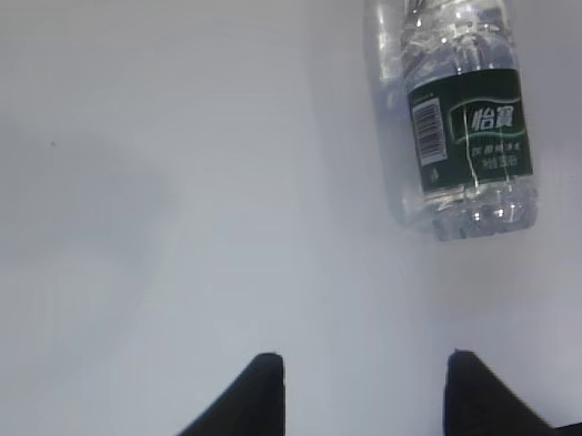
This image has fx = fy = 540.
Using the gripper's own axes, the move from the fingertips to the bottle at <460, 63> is 5 cm to the right, 6 cm up and 19 cm forward.
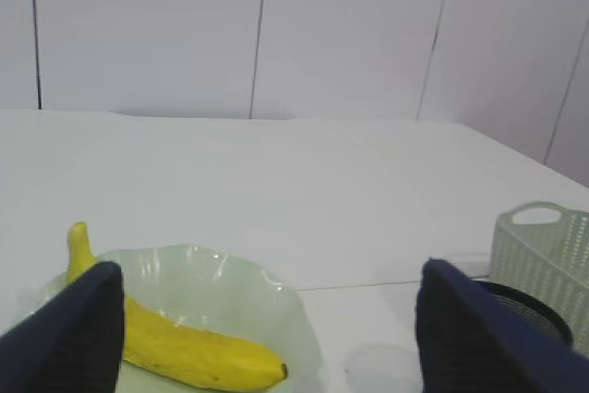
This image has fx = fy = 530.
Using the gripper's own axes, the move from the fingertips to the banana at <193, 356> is 5 cm to the left, 21 cm down and 22 cm forward.
